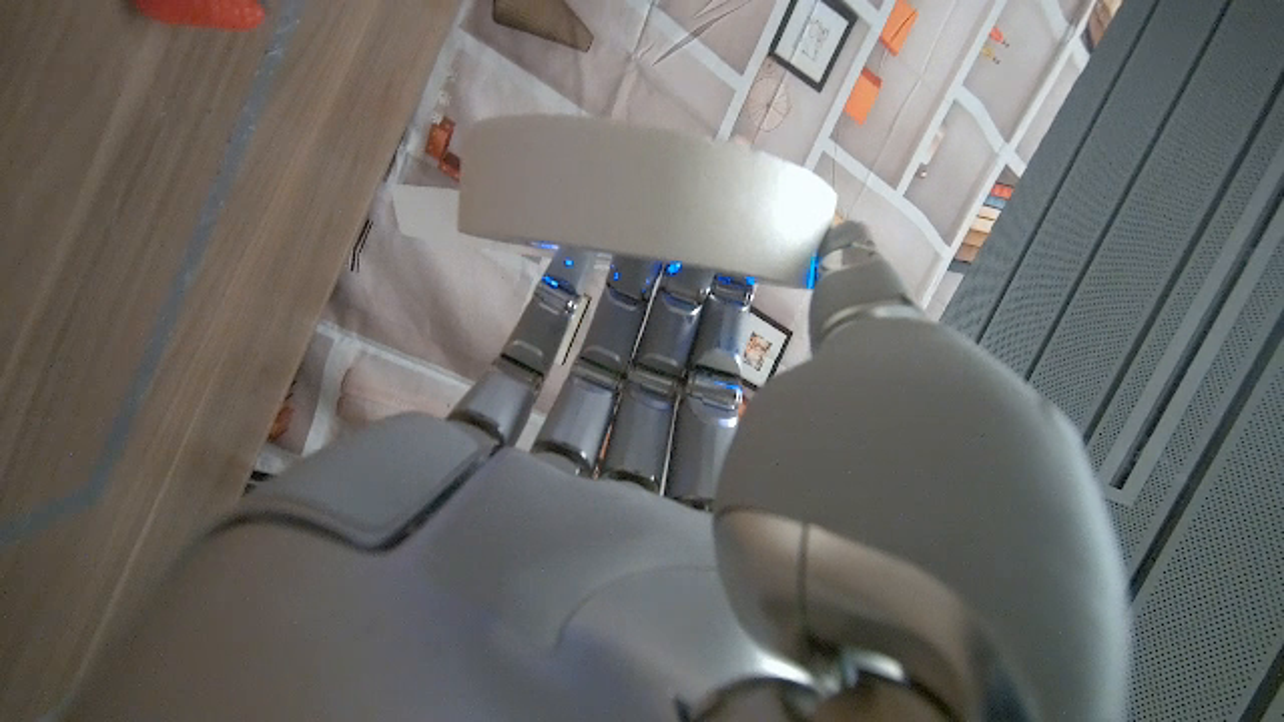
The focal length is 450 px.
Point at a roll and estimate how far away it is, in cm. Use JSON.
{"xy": [643, 191], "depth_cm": 9.2}
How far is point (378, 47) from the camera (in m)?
0.375
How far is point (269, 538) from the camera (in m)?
0.055
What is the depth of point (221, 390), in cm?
40.8
